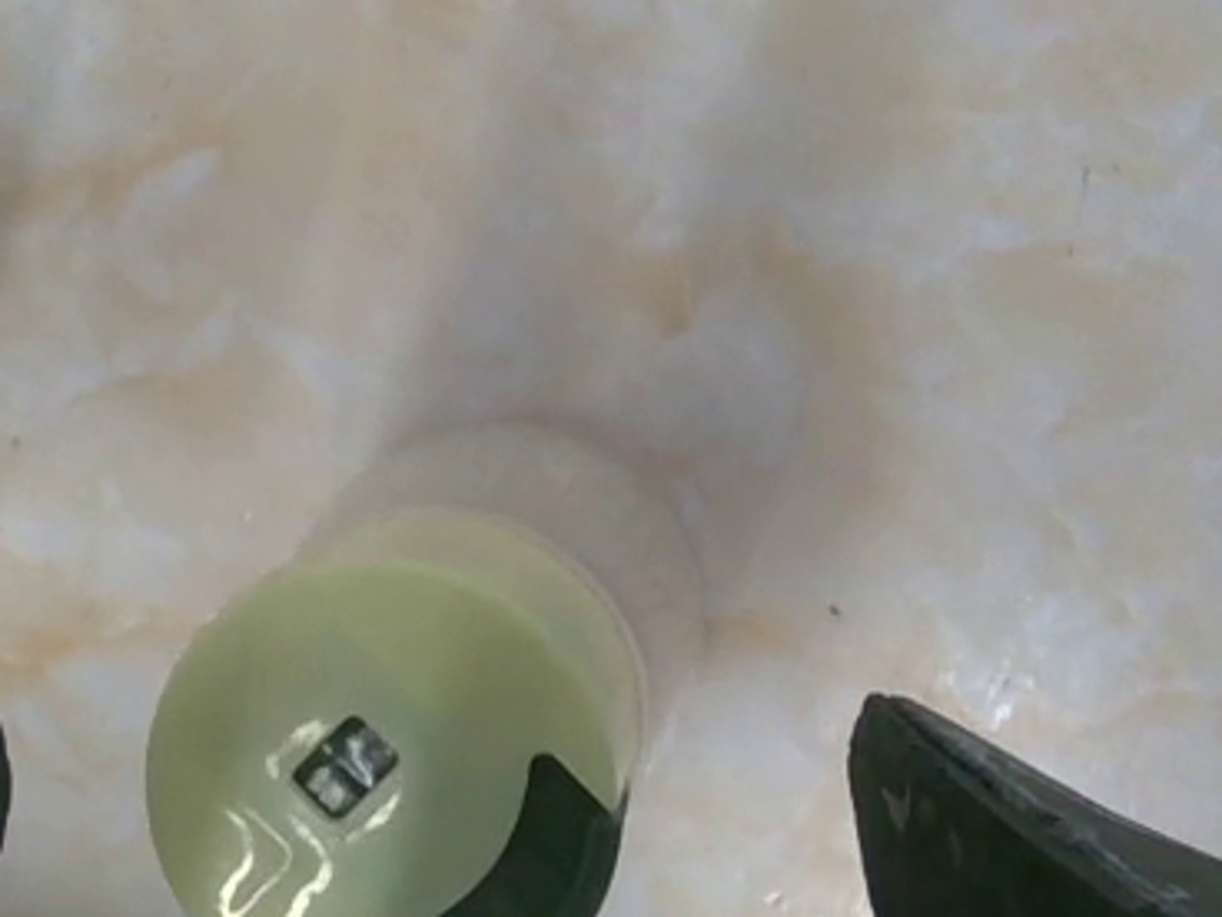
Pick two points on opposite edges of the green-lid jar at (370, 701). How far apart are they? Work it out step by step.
Actual span ~ 4.4 cm
Endpoints: (198, 637), (634, 799)
Span in the image = sqrt((634 - 198)**2 + (799 - 637)**2) = 465 px
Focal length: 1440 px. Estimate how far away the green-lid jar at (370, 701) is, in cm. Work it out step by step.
Depth = focal length * actual span / span in the image = 1440 * 4.4 / 465 = 13.6 cm
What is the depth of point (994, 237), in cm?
22.4
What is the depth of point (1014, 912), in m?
0.108
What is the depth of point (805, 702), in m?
0.237
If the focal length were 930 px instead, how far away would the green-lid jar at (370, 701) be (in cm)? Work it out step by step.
Depth = focal length * actual span / span in the image = 930 * 4.4 / 465 = 8.8 cm
